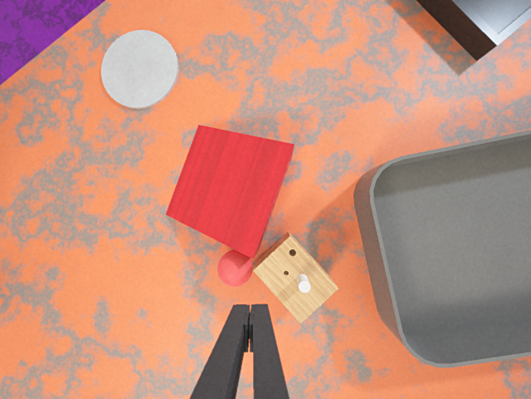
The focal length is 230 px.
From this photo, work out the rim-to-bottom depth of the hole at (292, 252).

0.9 cm.

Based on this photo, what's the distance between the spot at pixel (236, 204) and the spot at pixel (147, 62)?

22.4 cm.

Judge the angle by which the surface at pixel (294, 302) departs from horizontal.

0°.

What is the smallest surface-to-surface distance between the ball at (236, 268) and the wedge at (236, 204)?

0.4 cm.

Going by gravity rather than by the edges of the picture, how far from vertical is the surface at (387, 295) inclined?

1°.

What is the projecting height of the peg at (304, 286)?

2.2 cm.

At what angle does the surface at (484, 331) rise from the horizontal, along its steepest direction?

90°.

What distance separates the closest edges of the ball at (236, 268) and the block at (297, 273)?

0.5 cm.

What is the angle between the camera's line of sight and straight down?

5°.

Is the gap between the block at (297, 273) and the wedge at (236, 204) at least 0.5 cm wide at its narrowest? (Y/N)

Y.

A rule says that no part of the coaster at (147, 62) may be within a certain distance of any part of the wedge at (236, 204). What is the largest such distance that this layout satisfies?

5.7 cm.

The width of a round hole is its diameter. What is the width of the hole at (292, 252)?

0.7 cm.

